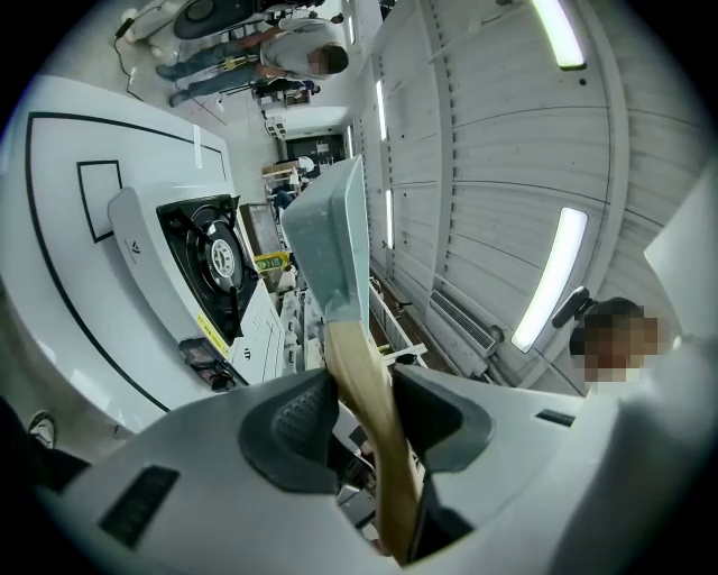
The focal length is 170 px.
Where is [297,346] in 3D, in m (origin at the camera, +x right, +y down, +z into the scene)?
(-0.872, 0.828, 2.141)

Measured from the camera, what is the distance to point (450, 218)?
7.328 feet

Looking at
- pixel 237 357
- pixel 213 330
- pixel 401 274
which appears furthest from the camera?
pixel 401 274

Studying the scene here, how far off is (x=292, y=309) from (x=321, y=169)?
481.1cm

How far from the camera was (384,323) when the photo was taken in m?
2.969

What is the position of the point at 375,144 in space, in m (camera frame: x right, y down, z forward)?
(0.350, -3.785, 3.750)

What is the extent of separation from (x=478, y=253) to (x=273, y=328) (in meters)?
2.366

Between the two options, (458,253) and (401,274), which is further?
(401,274)

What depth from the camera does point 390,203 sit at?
320.0 centimetres

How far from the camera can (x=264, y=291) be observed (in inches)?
16.34

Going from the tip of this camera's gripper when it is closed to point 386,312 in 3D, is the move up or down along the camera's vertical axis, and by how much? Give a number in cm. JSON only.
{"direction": "down", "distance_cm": 39.6}

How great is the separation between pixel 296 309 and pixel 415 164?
10.992ft

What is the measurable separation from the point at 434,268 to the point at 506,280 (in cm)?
113.2

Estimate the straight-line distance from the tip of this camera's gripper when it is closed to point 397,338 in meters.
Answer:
2.483

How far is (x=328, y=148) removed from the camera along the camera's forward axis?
4572 mm

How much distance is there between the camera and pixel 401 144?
283.0 cm

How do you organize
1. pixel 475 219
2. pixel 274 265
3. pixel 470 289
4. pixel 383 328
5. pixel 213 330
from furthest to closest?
pixel 383 328 → pixel 470 289 → pixel 475 219 → pixel 274 265 → pixel 213 330

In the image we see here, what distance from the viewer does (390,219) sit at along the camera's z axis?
334.5cm

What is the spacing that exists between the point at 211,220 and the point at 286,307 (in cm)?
279.3

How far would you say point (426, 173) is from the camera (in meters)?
2.466

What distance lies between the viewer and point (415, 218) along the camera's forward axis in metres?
3.160

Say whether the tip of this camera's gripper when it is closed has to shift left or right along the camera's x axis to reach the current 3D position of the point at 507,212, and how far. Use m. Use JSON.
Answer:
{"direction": "right", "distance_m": 1.553}

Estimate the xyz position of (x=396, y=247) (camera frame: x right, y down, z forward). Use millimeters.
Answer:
(869, -959, 4165)

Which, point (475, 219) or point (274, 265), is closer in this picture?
point (274, 265)

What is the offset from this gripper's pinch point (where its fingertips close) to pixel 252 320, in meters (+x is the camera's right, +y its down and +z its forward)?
(-0.238, 0.021, 0.207)

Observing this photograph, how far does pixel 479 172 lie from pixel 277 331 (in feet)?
8.245

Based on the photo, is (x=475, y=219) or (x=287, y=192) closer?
(x=475, y=219)
